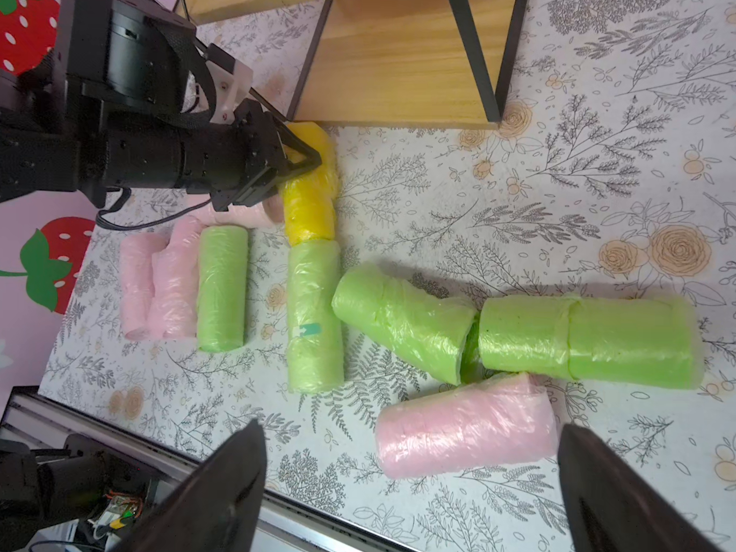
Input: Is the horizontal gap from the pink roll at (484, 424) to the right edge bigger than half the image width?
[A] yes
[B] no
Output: B
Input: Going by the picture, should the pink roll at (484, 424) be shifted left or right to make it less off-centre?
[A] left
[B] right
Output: A
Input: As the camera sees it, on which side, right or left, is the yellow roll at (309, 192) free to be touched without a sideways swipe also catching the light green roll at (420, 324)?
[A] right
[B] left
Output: B
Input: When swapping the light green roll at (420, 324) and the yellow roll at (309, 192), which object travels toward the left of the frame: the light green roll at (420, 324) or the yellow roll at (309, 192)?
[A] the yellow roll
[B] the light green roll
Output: B
